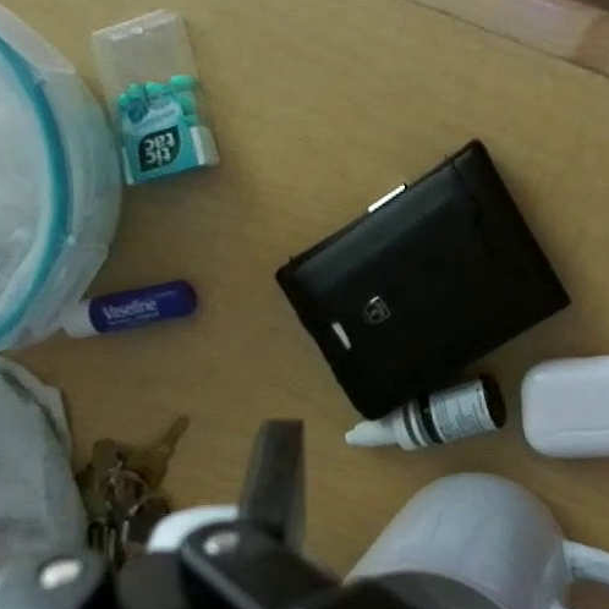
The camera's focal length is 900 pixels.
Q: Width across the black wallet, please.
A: 4.2 inches.
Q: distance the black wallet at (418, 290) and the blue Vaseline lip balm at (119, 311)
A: 6.1 inches.
